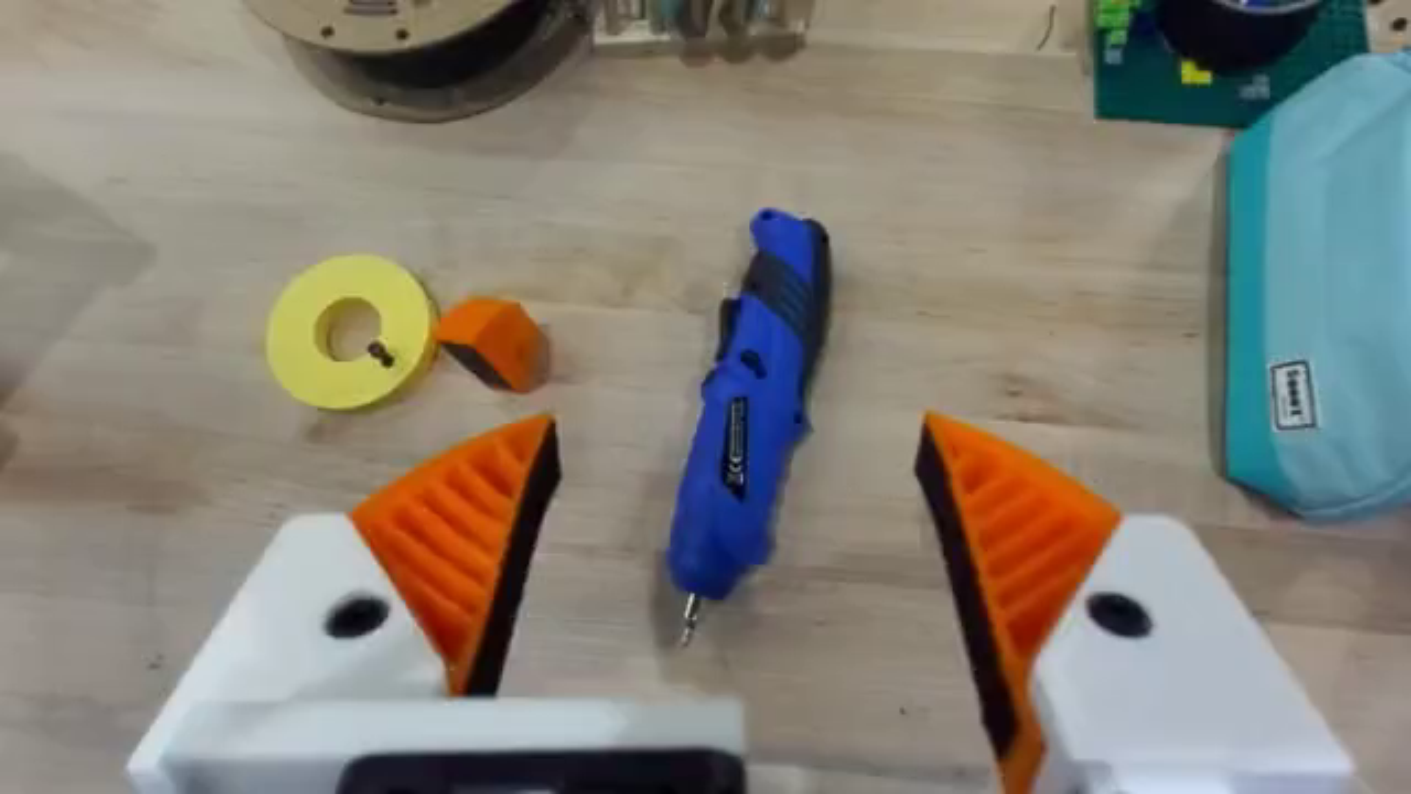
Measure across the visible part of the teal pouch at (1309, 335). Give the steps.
Physical size: about 22.4 cm
Edges: (1309, 82), (1309, 519)
Apparent size = 519 - 82 = 437 px
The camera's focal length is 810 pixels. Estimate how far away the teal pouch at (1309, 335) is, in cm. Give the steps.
Distance = focal length * physical size / apparent size = 810 * 22.4 / 437 = 41.5 cm
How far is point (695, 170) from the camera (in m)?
0.470
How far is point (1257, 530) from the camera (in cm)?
40.7
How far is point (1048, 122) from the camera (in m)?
0.472
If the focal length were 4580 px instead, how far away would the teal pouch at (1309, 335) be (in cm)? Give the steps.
Distance = focal length * physical size / apparent size = 4580 * 22.4 / 437 = 234.8 cm
